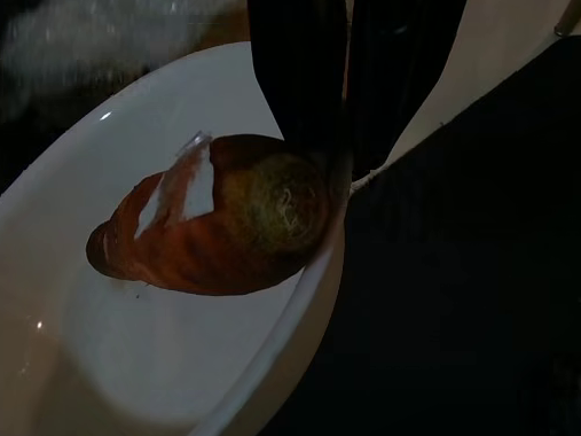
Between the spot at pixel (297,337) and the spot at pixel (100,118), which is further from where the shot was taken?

the spot at pixel (100,118)

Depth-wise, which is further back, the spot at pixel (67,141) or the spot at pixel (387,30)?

the spot at pixel (67,141)

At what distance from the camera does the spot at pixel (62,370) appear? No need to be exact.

roughly 7 in

